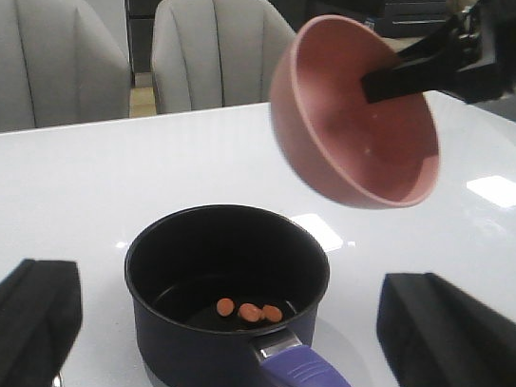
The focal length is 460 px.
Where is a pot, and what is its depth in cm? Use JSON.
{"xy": [208, 253], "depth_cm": 46.9}
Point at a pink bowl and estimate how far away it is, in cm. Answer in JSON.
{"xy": [367, 155], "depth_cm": 34.7}
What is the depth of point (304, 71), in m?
0.323
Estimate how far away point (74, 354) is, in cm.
40.1
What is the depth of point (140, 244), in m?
0.403
